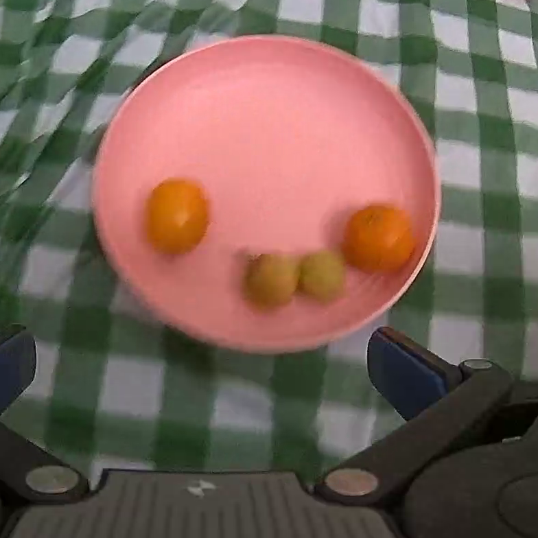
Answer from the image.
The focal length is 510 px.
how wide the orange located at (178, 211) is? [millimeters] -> I'd say 34mm.
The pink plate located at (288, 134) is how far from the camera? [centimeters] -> 31.3cm, roughly.
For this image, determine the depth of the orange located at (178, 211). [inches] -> The orange located at (178, 211) sits about 10.7in away.
